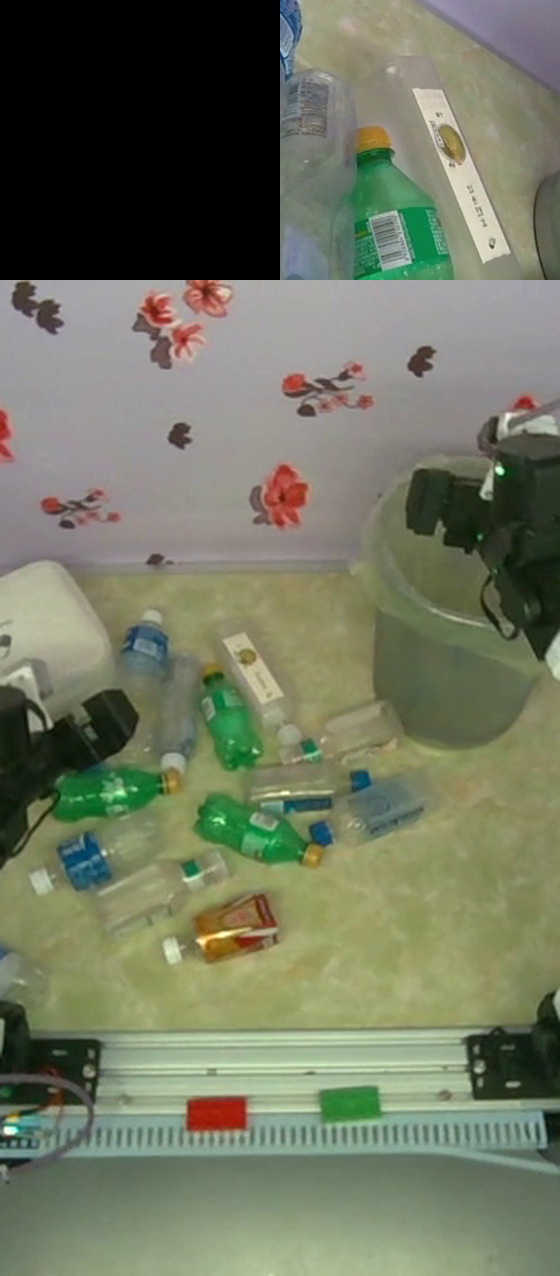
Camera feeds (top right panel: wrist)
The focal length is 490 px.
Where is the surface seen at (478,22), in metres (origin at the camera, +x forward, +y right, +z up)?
(0.593, 0.063, 0.133)

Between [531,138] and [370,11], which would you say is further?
[531,138]

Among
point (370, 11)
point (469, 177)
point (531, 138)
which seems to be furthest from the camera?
point (531, 138)

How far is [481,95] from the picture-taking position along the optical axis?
525 mm

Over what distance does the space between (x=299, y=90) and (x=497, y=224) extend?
16.0 centimetres

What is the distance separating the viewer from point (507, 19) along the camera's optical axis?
59.7cm

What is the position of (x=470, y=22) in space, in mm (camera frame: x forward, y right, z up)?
(589, 55, 133)

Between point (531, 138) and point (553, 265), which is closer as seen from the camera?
point (553, 265)

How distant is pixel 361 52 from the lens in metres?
0.412

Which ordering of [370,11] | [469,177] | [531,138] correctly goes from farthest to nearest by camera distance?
[531,138]
[370,11]
[469,177]

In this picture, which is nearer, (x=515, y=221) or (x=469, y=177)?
(x=469, y=177)

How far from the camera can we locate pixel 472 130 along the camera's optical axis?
482 mm

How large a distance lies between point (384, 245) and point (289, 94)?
103mm

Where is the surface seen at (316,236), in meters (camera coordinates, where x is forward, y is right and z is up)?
(0.235, -0.051, -0.048)

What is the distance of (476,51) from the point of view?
560 mm

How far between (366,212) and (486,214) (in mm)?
92

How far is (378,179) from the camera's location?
29.5 cm

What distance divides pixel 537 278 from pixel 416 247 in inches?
8.75

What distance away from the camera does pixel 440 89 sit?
36.0cm

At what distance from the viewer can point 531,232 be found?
479mm

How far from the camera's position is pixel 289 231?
23.0cm

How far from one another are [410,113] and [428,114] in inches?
0.49

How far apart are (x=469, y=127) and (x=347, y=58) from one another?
5.75 inches
